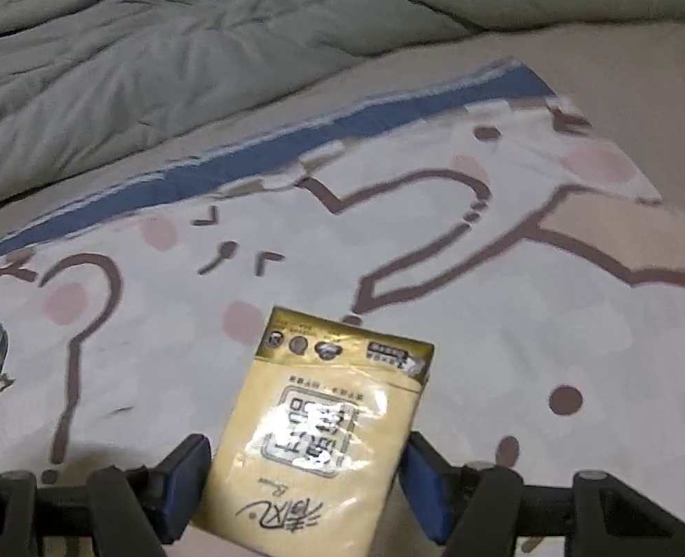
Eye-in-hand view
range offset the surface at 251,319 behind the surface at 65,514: 28.1 centimetres.
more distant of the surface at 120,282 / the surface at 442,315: The surface at 120,282.
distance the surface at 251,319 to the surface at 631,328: 25.2 centimetres.
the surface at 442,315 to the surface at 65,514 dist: 27.0 centimetres.
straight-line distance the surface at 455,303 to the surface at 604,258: 10.9 centimetres.
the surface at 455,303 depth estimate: 32.6 centimetres.
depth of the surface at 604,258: 31.8 centimetres.
